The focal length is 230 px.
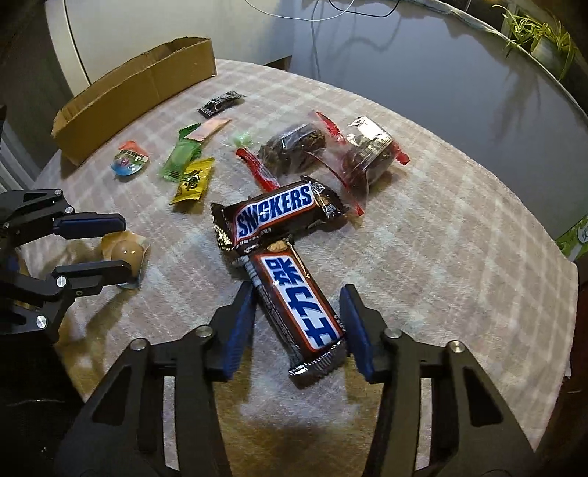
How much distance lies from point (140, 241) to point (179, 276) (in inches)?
1.72

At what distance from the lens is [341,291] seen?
0.12 meters

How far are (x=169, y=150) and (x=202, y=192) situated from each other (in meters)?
0.08

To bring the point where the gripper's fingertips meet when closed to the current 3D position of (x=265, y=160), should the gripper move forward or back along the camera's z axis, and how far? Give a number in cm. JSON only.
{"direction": "forward", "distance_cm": 3.1}

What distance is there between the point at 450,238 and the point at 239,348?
0.16m

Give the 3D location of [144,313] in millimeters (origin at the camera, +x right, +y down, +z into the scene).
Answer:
(-95, 52, 112)

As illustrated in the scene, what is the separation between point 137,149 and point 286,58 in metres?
0.71

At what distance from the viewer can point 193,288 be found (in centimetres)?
12.3

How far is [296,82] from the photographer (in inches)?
9.69

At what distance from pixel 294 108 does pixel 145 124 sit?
0.606ft

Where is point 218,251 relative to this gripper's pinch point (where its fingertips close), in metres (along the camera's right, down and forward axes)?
(-0.049, -0.024, 0.007)

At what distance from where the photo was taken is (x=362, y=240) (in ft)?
0.47

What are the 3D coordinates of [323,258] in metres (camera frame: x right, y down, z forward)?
(0.017, 0.016, 0.136)

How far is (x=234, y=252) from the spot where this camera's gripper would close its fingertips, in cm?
4.6

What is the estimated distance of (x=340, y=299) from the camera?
11.4cm

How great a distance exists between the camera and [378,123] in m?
0.21

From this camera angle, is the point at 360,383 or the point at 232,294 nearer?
the point at 360,383

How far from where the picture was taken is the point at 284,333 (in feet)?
0.34

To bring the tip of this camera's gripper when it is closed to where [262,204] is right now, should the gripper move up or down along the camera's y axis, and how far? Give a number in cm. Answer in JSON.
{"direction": "up", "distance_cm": 5.2}

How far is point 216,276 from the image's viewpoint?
12.8cm

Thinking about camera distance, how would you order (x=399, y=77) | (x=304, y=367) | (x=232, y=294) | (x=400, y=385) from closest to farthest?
1. (x=400, y=385)
2. (x=304, y=367)
3. (x=232, y=294)
4. (x=399, y=77)

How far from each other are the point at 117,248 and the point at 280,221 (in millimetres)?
114

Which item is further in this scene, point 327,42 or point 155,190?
point 327,42

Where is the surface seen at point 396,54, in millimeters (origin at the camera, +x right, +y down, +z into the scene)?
(273, -482, 425)

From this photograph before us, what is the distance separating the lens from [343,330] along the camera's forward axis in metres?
0.10

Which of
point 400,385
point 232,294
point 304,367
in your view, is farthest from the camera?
point 232,294

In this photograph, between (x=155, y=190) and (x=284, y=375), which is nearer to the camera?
(x=284, y=375)
